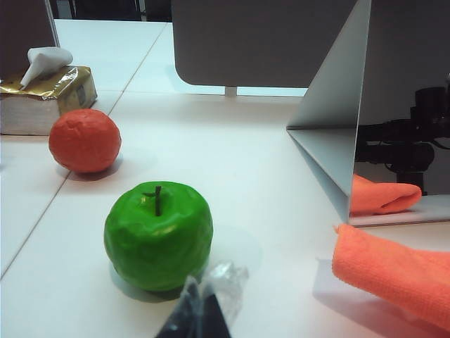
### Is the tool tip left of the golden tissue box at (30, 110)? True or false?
False

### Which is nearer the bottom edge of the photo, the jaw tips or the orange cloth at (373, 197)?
The jaw tips

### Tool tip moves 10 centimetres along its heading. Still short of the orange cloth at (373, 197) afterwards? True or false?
True

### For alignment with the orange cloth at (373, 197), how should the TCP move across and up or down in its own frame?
Right by 14 centimetres, down by 9 centimetres

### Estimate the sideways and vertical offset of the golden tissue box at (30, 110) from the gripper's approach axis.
Left by 26 centimetres, down by 6 centimetres

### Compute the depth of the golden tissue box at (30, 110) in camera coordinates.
43 centimetres

